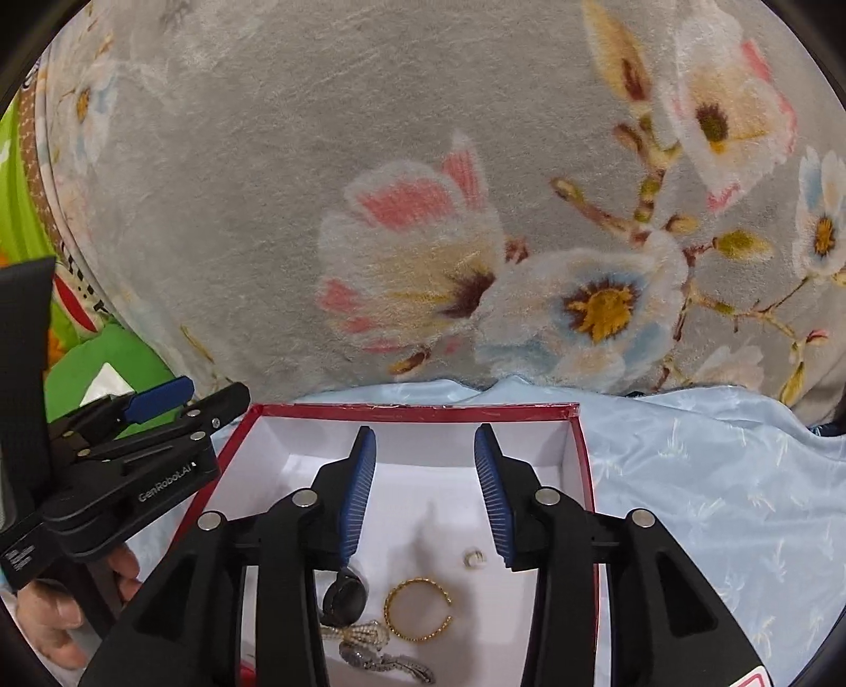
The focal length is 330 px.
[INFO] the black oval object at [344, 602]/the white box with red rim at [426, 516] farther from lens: white box with red rim
